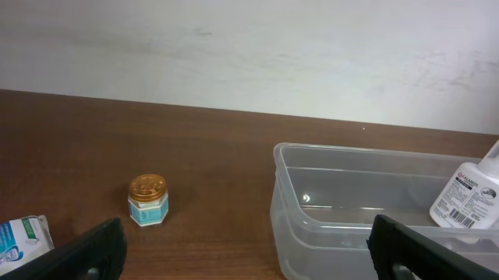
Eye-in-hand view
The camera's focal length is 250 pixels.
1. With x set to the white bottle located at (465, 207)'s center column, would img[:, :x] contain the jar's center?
yes
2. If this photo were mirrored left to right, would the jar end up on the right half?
yes
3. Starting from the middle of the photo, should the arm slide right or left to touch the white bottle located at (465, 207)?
right
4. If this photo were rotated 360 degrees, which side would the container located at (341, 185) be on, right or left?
right
